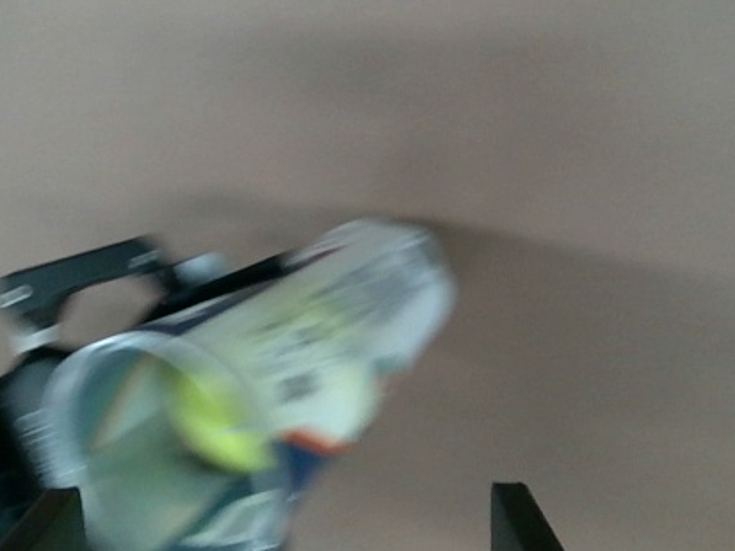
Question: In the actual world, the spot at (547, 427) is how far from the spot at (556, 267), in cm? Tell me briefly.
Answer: 9.1 centimeters or so.

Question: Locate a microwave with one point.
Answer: I can't tell, because I don't see any microwave.

